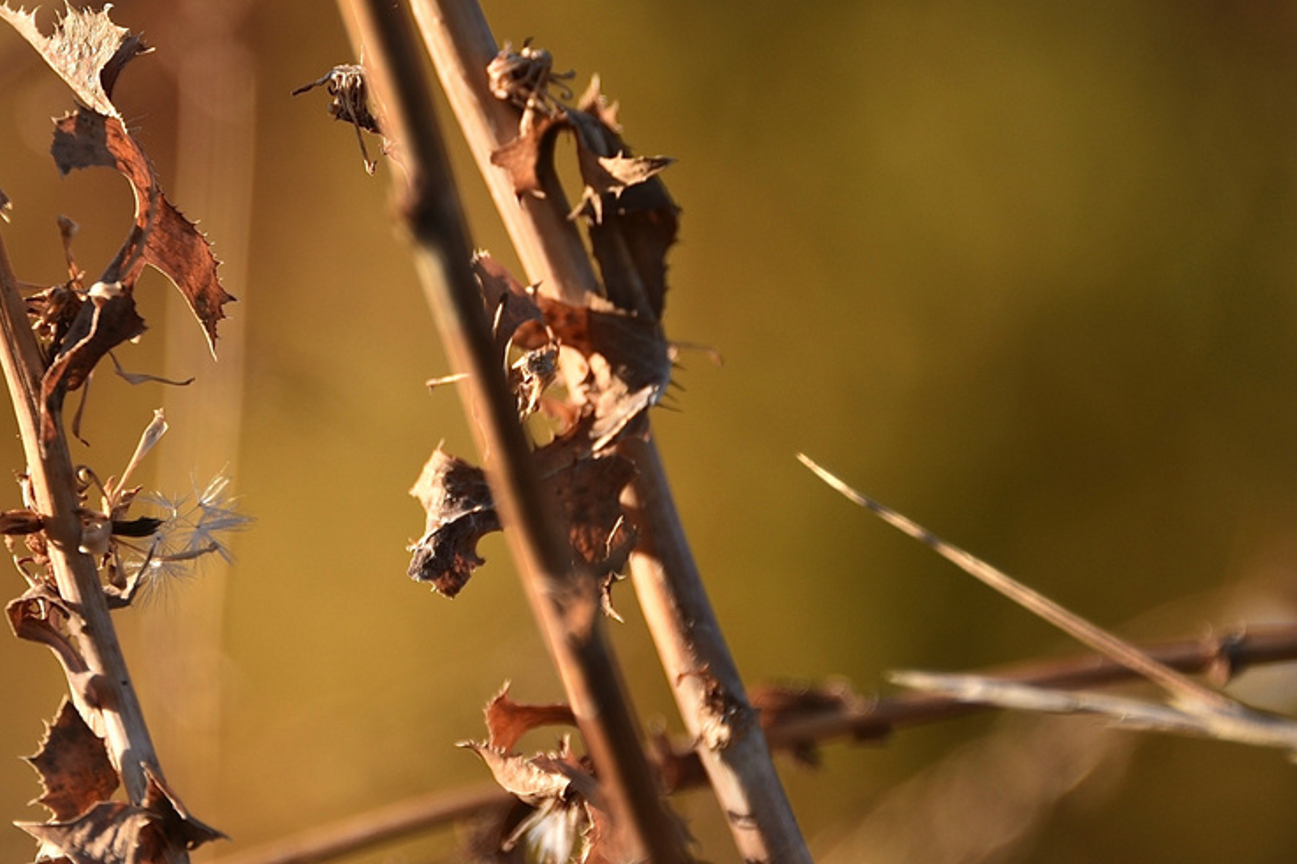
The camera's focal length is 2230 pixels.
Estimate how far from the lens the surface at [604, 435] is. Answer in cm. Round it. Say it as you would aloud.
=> Twenty centimetres.
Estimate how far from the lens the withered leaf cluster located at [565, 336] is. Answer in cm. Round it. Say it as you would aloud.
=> Twenty-one centimetres.
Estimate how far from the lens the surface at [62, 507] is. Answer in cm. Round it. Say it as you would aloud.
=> Twenty-one centimetres.
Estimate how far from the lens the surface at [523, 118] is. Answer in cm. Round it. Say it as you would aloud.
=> Twenty-one centimetres.
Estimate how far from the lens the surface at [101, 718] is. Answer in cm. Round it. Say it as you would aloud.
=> Twenty-one centimetres.
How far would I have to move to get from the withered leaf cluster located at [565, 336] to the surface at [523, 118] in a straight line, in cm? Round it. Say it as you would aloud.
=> Two centimetres.
